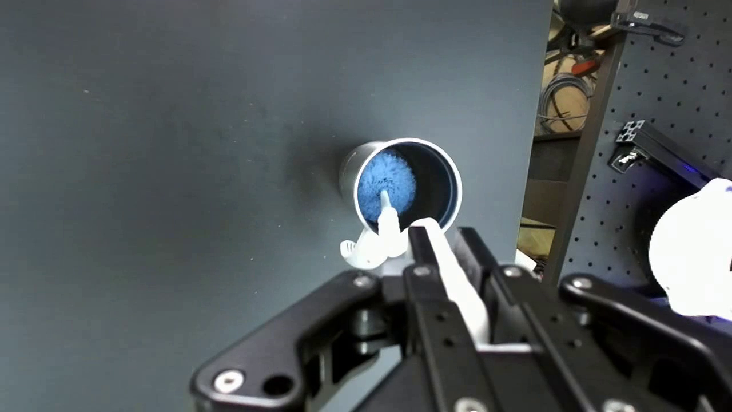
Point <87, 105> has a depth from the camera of 504 mm.
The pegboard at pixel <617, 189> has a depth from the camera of 576 mm.
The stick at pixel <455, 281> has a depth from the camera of 135 mm.
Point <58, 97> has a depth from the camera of 499 mm.
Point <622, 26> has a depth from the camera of 535 mm.
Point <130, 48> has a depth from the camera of 500 mm.
